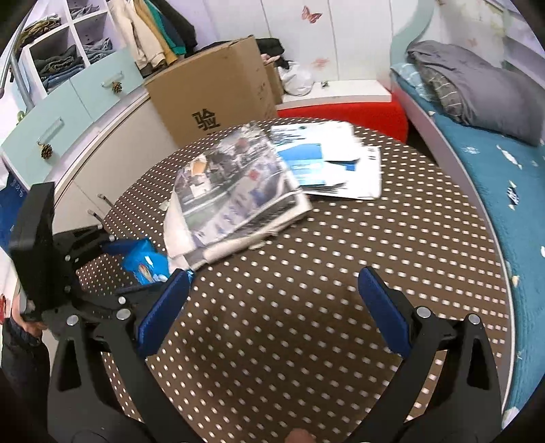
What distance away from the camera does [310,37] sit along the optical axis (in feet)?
3.191

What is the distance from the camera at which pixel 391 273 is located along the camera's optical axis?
0.141m

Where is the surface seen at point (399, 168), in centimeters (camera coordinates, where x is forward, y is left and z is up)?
(20.1, -14.0, 4.7)

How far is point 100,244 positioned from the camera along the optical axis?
16.8 cm

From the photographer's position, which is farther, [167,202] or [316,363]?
[167,202]

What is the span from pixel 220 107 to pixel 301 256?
76.6cm

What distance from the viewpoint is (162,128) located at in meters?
0.836

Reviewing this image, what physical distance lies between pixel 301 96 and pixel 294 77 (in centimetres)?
12.1

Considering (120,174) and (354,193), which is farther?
(120,174)

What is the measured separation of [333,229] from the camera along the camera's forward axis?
0.179 m

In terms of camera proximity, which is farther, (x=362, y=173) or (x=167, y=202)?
(x=167, y=202)

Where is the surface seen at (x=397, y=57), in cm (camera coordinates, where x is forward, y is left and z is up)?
(91.2, -81.1, 99.9)

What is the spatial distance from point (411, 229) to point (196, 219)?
19.3cm

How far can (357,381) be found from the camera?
9.9 centimetres

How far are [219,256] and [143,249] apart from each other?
93 millimetres

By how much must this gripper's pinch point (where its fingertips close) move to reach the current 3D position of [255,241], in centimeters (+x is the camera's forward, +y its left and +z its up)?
(5.4, 1.7, 0.9)

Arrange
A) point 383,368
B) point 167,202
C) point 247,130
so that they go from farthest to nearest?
point 167,202 → point 247,130 → point 383,368

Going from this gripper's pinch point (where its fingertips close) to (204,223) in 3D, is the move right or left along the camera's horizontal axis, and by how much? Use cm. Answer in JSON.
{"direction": "left", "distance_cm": 6.2}

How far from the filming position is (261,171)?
0.577ft

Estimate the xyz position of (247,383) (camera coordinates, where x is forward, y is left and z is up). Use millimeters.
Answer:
(114, 19, -128)

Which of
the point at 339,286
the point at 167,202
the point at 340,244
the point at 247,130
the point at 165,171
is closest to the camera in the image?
the point at 339,286

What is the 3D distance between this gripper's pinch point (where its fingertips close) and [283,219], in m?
0.056

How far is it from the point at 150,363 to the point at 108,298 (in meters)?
0.072

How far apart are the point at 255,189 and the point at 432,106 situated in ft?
3.607

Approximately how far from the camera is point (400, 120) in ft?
3.227

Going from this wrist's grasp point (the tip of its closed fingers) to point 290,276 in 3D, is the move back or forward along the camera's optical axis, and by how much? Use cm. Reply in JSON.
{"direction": "forward", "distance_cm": 3.3}

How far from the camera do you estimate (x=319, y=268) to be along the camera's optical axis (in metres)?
0.161
